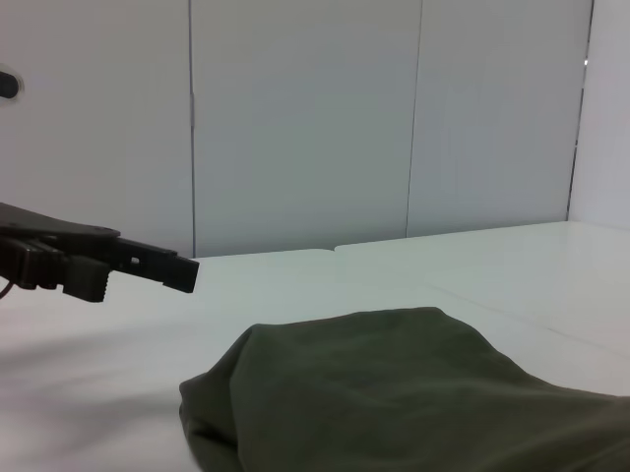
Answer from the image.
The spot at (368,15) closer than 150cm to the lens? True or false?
true
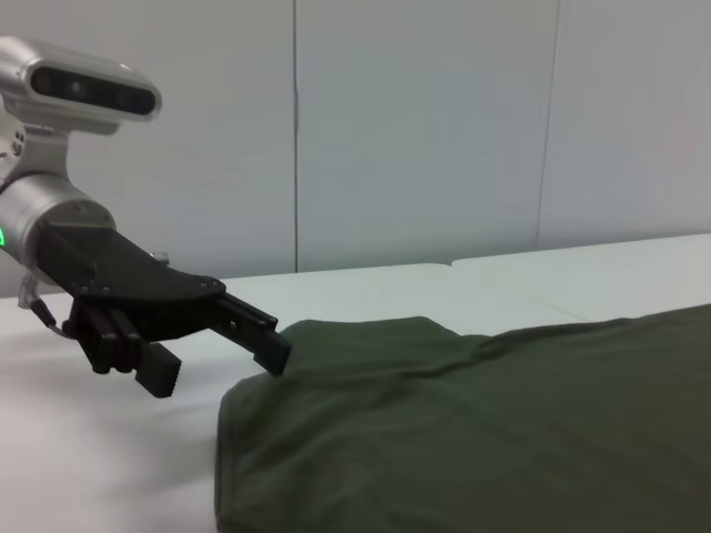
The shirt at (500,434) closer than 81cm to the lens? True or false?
true
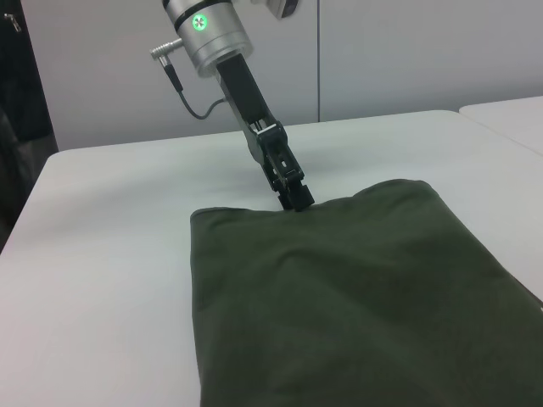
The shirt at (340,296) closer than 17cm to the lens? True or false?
false
